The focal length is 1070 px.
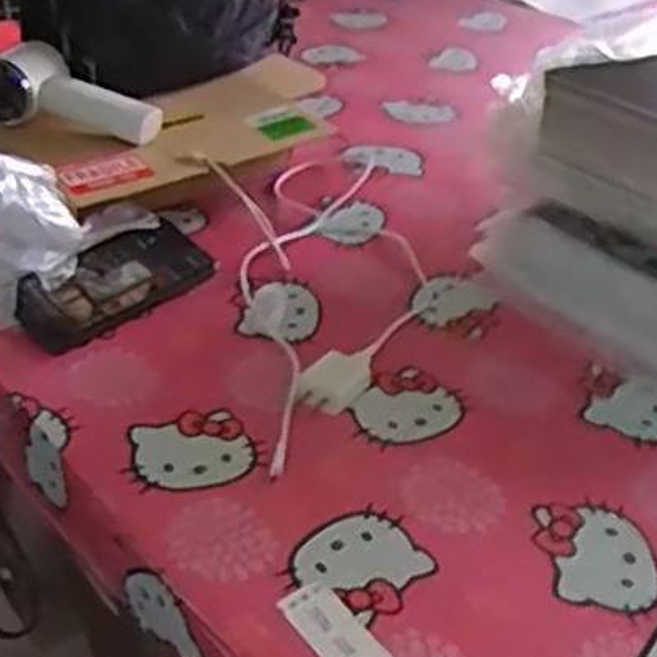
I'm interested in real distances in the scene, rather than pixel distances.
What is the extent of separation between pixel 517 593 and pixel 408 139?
64.4cm

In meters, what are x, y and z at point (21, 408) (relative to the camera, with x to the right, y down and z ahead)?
(-0.214, 0.056, 0.742)

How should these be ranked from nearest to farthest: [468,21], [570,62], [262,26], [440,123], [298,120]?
[570,62] < [298,120] < [262,26] < [440,123] < [468,21]

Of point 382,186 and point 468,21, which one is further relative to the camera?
point 468,21

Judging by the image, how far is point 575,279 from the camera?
0.84 metres

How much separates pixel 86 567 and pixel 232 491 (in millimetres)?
121

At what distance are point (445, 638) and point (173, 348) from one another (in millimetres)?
308

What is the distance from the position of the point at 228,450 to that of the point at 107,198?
0.26m

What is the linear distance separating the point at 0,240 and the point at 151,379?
156 mm

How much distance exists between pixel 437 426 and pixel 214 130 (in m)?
0.37

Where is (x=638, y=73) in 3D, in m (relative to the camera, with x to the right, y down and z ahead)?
(0.230, -0.189, 0.789)

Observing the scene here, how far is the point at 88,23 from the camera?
3.036 feet

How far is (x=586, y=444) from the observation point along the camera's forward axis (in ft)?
2.44

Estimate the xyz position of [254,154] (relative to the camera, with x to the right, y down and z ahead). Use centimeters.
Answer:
(-6.8, -16.0, 97.8)

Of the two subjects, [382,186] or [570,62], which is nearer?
[570,62]

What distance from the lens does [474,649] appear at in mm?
598

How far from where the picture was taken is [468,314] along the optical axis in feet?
2.82

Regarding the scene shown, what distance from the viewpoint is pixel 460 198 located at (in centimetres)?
99.6

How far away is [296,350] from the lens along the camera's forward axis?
809 millimetres

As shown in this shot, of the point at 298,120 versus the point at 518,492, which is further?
the point at 298,120

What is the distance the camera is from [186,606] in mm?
620

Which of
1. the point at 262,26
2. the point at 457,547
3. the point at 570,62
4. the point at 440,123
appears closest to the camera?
the point at 457,547

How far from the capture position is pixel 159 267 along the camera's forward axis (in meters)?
0.86
